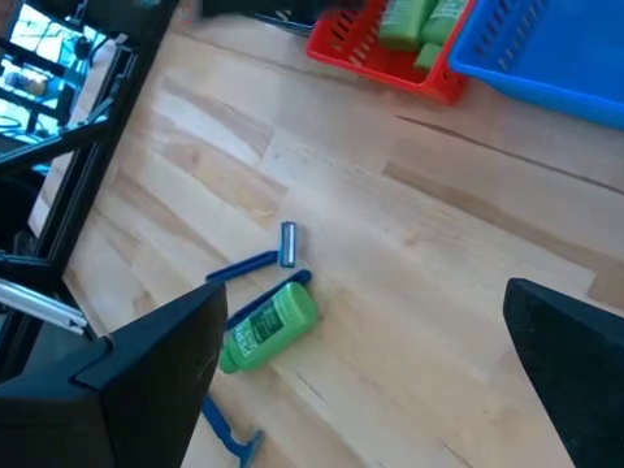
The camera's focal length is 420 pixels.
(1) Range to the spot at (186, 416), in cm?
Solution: 8.5 cm
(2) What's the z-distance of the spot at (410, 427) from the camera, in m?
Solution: 0.265 m
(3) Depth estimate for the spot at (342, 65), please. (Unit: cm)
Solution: 29.1 cm
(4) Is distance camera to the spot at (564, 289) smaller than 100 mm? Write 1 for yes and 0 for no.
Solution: 0
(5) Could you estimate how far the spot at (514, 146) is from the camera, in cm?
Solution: 25.7 cm
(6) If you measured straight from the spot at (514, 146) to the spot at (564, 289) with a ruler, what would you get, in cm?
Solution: 9.2 cm
